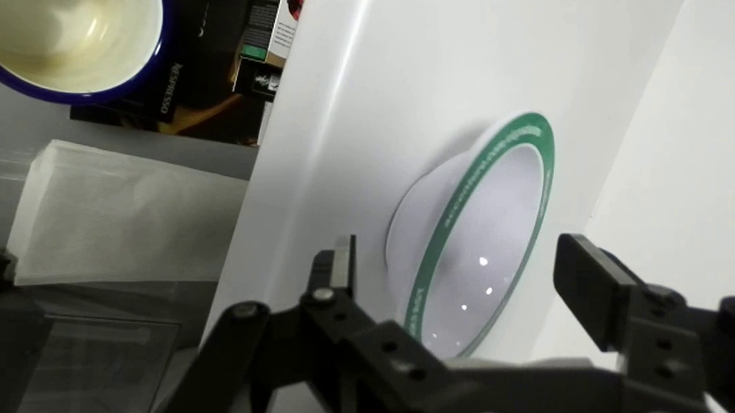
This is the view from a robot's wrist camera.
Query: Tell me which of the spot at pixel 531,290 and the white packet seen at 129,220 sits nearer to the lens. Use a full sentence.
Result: Of the spot at pixel 531,290 and the white packet seen at 129,220, the one in front from the camera's view is the white packet seen at 129,220.
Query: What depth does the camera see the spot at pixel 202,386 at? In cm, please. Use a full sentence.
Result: The depth of the spot at pixel 202,386 is 8.9cm.
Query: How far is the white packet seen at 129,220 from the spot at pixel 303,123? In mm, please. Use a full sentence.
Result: The Euclidean distance from the white packet seen at 129,220 to the spot at pixel 303,123 measures 199mm.
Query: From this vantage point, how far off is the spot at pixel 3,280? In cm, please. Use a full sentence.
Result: The distance from the camera to the spot at pixel 3,280 is 27.4cm.
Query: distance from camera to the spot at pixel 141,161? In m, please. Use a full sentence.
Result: Seen from the camera, the spot at pixel 141,161 lies at a depth of 0.322m.
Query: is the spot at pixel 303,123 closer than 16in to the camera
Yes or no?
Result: yes
